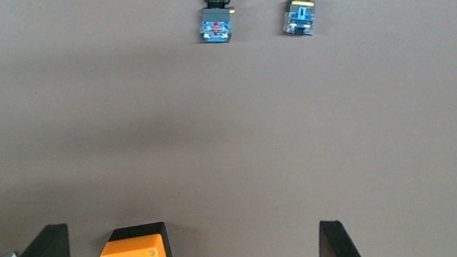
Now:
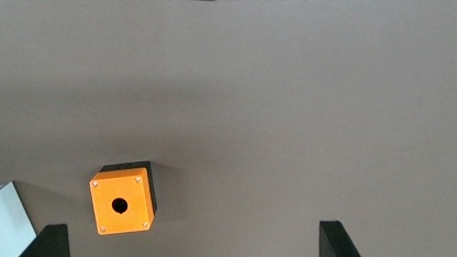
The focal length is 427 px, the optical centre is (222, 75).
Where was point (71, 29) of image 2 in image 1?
[66, 84]
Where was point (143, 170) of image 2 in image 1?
[158, 238]
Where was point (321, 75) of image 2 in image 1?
[350, 117]
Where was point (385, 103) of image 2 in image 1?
[423, 144]
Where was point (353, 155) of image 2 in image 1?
[390, 202]
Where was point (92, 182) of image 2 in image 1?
out of view
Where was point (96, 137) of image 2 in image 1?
[103, 200]
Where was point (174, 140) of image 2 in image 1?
[189, 197]
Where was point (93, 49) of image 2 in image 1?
[92, 106]
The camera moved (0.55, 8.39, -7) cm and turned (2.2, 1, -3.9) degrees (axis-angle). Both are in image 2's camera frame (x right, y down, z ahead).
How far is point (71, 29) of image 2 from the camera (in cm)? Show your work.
Match in image 1: (66, 84)
Lens distortion: small
Corrected for the turn = (66, 84) rotated by (-2.2, -1, 3.9) degrees = (57, 90)
Shift in y = 90 − 29 = 61 px
Pixels from centre = 90 − 75 = 15 px
Depth = (focal length × move down − pixels from centre × move ahead) ÷ shift = (427 × 8.39 − 15 × (-7)) ÷ 61 = (3582.53 − (-105)) ÷ 61 = 3687.53 ÷ 61 = 60.5 cm
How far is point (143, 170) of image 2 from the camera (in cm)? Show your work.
Match in image 1: (158, 238)
Lens distortion: small
Corrected for the turn = (158, 238) rotated by (-2.2, -1, 3.9) degrees = (138, 252)
Shift in y = 252 − 170 = 82 px
Pixels from centre = 252 − 75 = 177 px
Depth = (focal length × move down − pixels from centre × move ahead) ÷ shift = (427 × 8.39 − 177 × (-7)) ÷ 82 = (3582.53 − (-1239)) ÷ 82 = 4821.53 ÷ 82 = 58.8 cm
